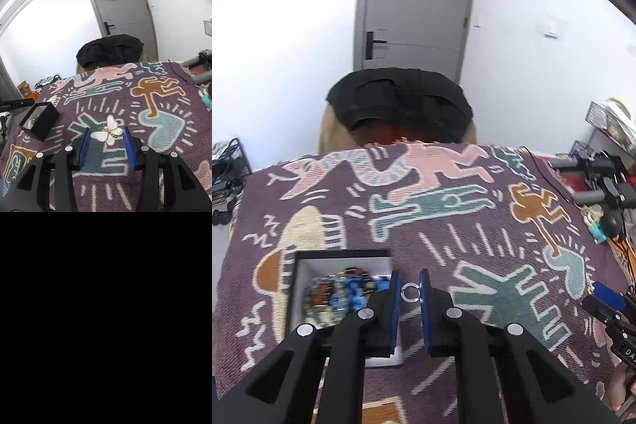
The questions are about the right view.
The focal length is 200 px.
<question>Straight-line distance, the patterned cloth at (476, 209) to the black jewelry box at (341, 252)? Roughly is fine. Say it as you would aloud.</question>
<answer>twenty-four centimetres</answer>
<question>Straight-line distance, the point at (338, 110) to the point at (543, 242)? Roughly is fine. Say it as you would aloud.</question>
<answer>fifty-eight centimetres</answer>
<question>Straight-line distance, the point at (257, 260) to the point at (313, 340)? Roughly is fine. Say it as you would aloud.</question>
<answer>twenty-five centimetres</answer>
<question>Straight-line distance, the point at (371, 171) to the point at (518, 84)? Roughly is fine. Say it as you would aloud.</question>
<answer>one hundred fourteen centimetres</answer>
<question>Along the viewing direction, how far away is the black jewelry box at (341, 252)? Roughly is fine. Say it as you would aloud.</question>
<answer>nineteen centimetres</answer>
